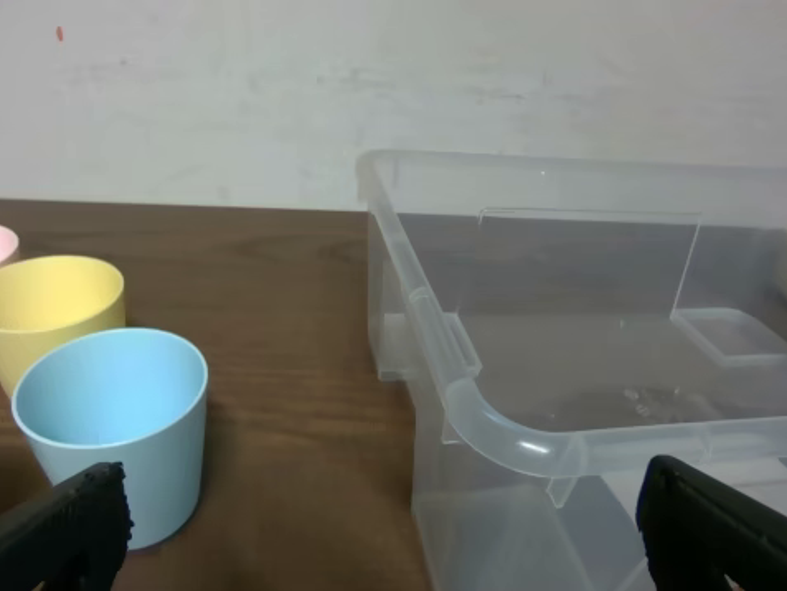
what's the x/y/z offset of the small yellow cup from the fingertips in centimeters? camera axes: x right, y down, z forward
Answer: (-19.4, -3.1, 21.7)
